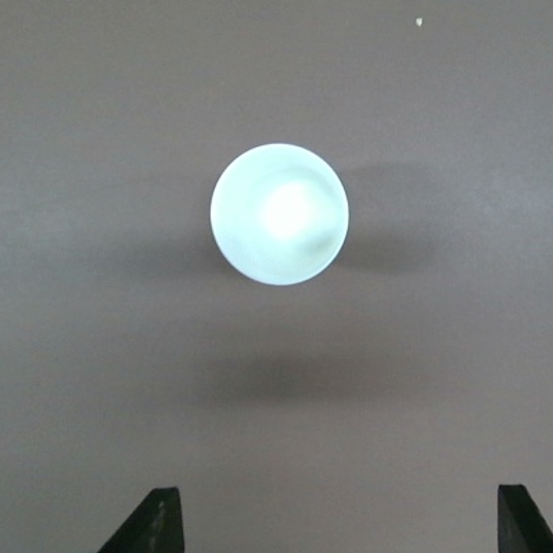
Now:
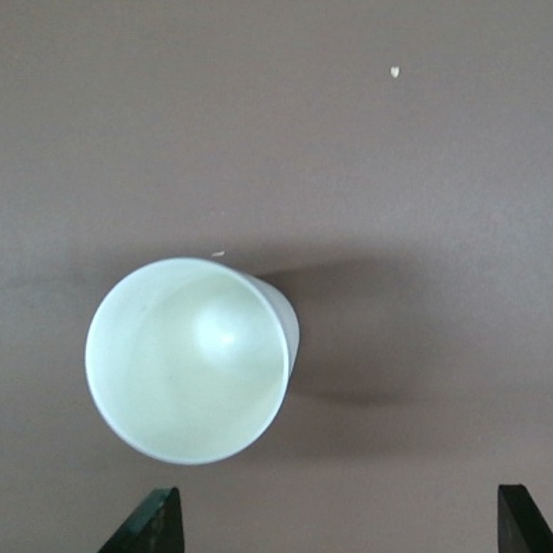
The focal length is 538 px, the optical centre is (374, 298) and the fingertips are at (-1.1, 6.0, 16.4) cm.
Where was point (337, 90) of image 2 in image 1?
[376, 35]
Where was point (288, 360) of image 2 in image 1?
[341, 232]
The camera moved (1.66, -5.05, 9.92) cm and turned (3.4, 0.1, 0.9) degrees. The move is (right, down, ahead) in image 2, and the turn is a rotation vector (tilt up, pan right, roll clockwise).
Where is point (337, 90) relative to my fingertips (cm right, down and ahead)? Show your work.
Match in image 1: (376, 35)
Lens distortion: small
Without the rotation = (376, 35) rotated by (-3.4, -0.1, -0.9) degrees = (371, 73)
Shift in x = 371 - 337 = 34 px
Pixels from centre = 371 - 374 = -3 px
Depth = (focal length × move right - pixels from centre × move ahead) / shift = (538 × 1.66 - (-3) × 9.92) / 34 = (893.08 - (-29.76)) / 34 = 922.84 / 34 = 27.1 cm
Right of the camera = (x - centre x) × depth / focal length = (337 - 374) × 27.1 / 538 = -1.9 cm
Down from the camera = (y - centre y) × depth / focal length = (90 - 298) × 27.1 / 538 = -10.5 cm
Offset = (right, down, depth) - fingertips = (-1.9, -10.5, 27.1) - (-1.1, 6.0, 16.4) = (-0.8, -16.5, 10.7) cm
Between the fingers? no
